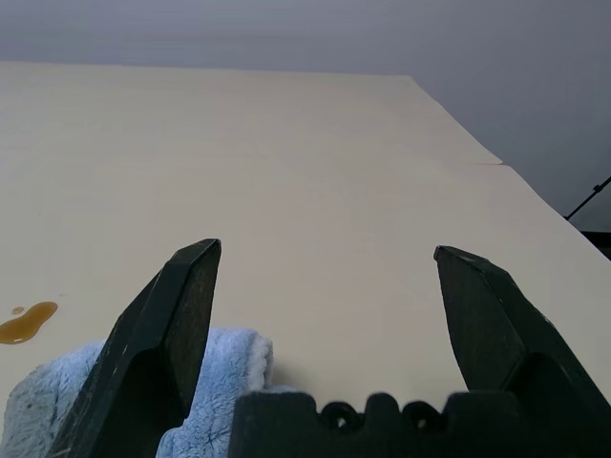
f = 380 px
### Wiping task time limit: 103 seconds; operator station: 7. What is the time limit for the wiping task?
103 seconds

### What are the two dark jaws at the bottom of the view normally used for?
They are used to grasp and hold objects.

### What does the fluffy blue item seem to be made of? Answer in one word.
Fabric

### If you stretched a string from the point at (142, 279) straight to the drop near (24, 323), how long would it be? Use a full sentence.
Measured in 3D, the distance from the point at (142, 279) to the drop near (24, 323) is 0.071 m.

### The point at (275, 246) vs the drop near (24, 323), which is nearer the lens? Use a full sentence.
Of the point at (275, 246) and the drop near (24, 323), the shallower in depth is the drop near (24, 323).

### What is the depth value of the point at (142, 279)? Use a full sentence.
The point at (142, 279) lies at roughly 0.259 m from the camera.

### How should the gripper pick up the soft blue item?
Pinch a fold of the fabric between the jaws and lift it gently.

